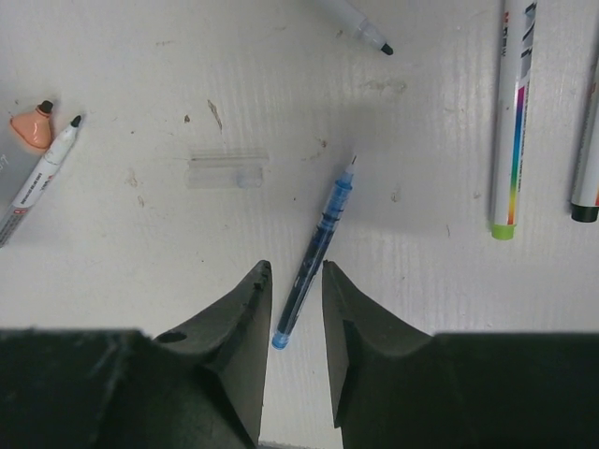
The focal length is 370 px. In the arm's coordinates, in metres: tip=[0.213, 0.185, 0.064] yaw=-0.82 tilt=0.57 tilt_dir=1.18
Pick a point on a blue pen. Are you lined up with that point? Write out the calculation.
Blue pen: pixel (333, 210)
Going straight down, the gripper lands at: (318, 234)
Gap right in the image ≈ 0.007 m
Gap up in the image ≈ 0.014 m
Image right, in the arm's axes = (cos(yaw), sin(yaw)) = (cos(-0.82), sin(-0.82)) = (0.682, -0.731)
Image up, in the arm's axes = (-sin(yaw), cos(yaw)) = (0.731, 0.682)
Move = gap right × image right + gap up × image up = 0.007 × (0.682, -0.731) + 0.014 × (0.731, 0.682) = (0.015, 0.004) m
Goal = tip + move = (0.213, 0.185) + (0.015, 0.004) = (0.228, 0.189) m
Length of the move = √(0.015² + 0.004²) = 0.016 m
Lined up (within 0.02 m)? 0.016 < 0.02, so yes
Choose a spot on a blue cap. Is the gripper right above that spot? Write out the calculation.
Blue cap: pixel (279, 340)
Going straight down, the gripper lands at: (318, 234)
Gap right in the image ≈ -0.022 m
Gap up in the image ≈ -0.072 m
Image right, in the arm's axes = (cos(yaw), sin(yaw)) = (cos(-0.82), sin(-0.82)) = (0.682, -0.731)
Image up, in the arm's axes = (-sin(yaw), cos(yaw)) = (0.731, 0.682)
Move = gap right × image right + gap up × image up = -0.022 × (0.682, -0.731) + (-0.072) × (0.731, 0.682) = (-0.068, -0.033) m
Goal = tip + move = (0.213, 0.185) + (-0.068, -0.033) = (0.145, 0.152) m
Length of the move = √((-0.068)² + (-0.033)²) = 0.076 m
Lined up (within 0.02 m)? 0.076 ≥ 0.02, so no
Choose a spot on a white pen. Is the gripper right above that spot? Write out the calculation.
White pen: pixel (49, 166)
Going straight down, the gripper lands at: (318, 234)
Gap right in the image ≈ -0.169 m
Gap up in the image ≈ 0.025 m
Image right, in the arm's axes = (cos(yaw), sin(yaw)) = (cos(-0.82), sin(-0.82)) = (0.682, -0.731)
Image up, in the arm's axes = (-sin(yaw), cos(yaw)) = (0.731, 0.682)
Move = gap right × image right + gap up × image up = -0.169 × (0.682, -0.731) + 0.025 × (0.731, 0.682) = (-0.097, 0.141) m
Goal = tip + move = (0.213, 0.185) + (-0.097, 0.141) = (0.116, 0.326) m
Length of the move = √((-0.097)² + 0.141²) = 0.171 m
Lined up (within 0.02 m)? 0.171 ≥ 0.02, so no
